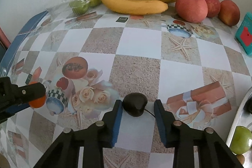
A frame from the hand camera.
Please work out how wide the dark cherry at <135, 106> is. Answer in millimeters. Tell me briefly.
=> It's about 25 millimeters across.
What depth would a depth sensor at the camera report for the dark cherry at <135, 106>, in millimeters? Tell me briefly.
=> Roughly 110 millimeters from the viewpoint.
